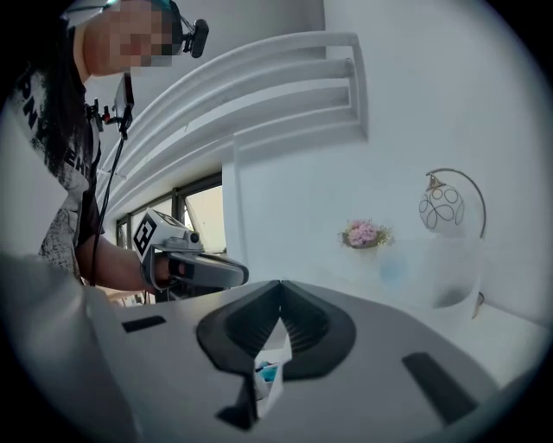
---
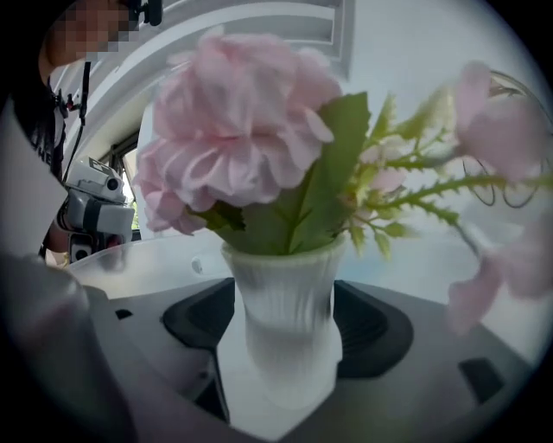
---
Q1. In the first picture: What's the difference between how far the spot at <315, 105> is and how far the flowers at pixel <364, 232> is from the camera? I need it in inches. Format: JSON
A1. {"value_in": 20.4}

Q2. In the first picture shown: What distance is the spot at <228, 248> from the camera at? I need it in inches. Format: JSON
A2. {"value_in": 31.4}

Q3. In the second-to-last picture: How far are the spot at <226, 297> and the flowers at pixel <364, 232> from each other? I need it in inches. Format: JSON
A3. {"value_in": 12.4}

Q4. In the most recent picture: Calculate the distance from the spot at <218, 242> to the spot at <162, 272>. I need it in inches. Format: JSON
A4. {"value_in": 11.4}

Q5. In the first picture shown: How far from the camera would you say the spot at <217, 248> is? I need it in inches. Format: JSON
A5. {"value_in": 52.3}

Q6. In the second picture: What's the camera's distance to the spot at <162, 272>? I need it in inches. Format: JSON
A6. {"value_in": 16.6}

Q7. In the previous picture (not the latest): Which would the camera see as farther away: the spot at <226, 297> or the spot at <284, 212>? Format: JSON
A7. {"value": "spot at <284, 212>"}

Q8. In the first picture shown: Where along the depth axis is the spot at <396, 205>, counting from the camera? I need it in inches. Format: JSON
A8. {"value_in": 23.7}

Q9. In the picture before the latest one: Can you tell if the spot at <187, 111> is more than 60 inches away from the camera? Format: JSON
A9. {"value": false}

